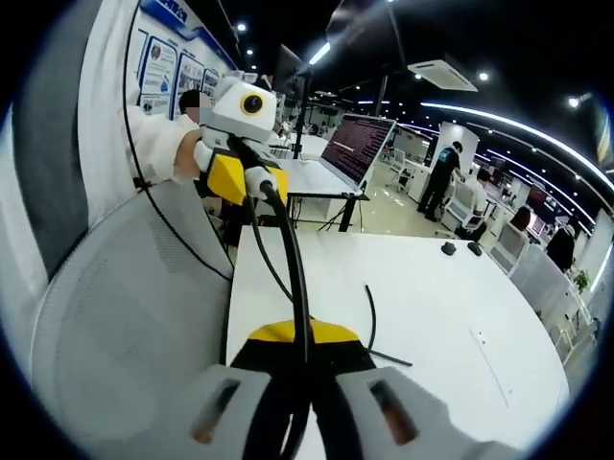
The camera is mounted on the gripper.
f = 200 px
The depth of the gland near 257,183 is 14 cm.
The distance from the gland near 257,183 to the surface at 276,240 is 43 cm.
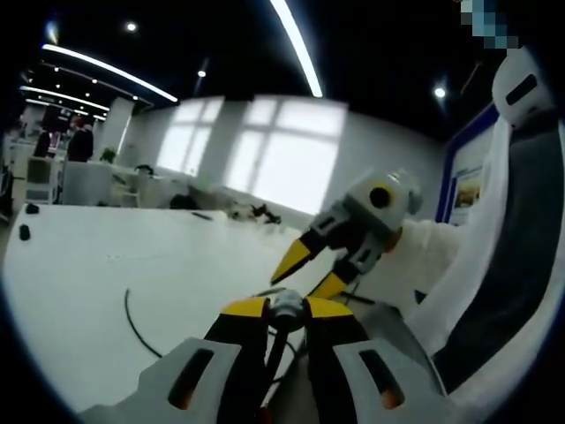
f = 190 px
The depth of the gland near 288,299 is 11 cm.
The distance from the surface at 325,193 to the surface at 211,137 is 214 cm.
